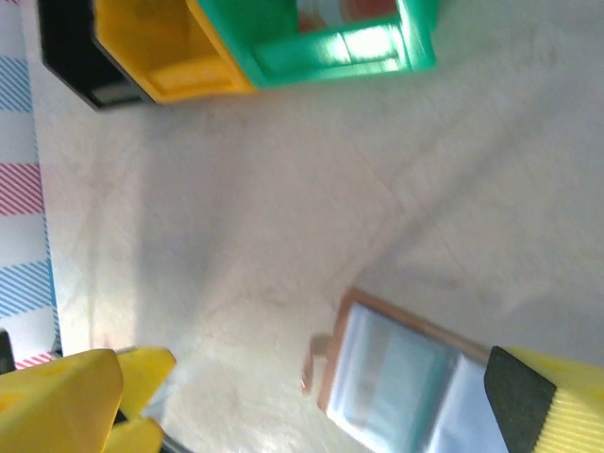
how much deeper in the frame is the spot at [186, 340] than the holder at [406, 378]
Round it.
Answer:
It's 17cm deeper.
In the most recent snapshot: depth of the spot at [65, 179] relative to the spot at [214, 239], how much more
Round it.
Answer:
20cm.
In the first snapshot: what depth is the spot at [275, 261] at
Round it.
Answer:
Somewhere near 30cm.
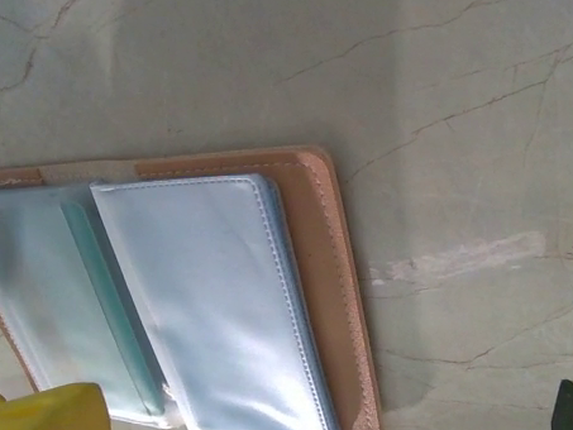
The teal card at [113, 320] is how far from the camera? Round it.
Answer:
Estimated at 17cm.
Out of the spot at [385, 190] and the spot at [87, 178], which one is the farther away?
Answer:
The spot at [87, 178] lies farther out.
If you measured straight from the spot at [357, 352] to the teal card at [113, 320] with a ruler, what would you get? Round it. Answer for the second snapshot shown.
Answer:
My estimate is 8cm.
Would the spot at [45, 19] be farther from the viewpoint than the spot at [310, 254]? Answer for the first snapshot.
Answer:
yes
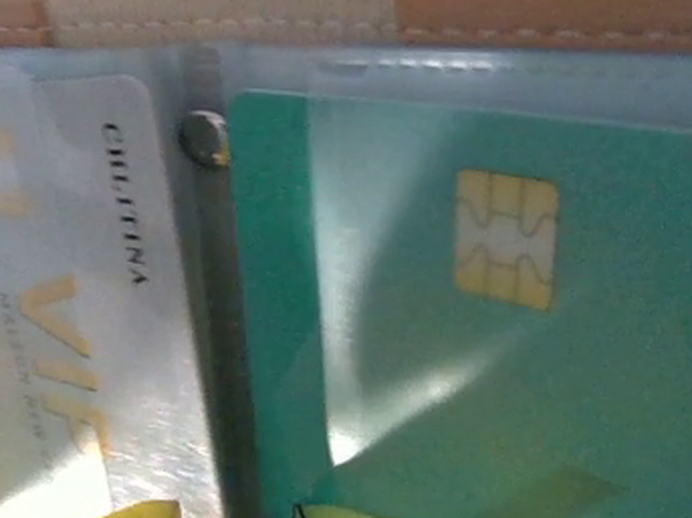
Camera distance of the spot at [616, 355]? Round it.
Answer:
Approximately 7cm.
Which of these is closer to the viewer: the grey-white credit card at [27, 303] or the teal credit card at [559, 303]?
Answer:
The teal credit card is closest.
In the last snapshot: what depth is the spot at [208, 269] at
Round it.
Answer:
Looks like 9cm.
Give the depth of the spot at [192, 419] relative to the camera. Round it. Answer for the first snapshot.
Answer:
Close to 41cm.
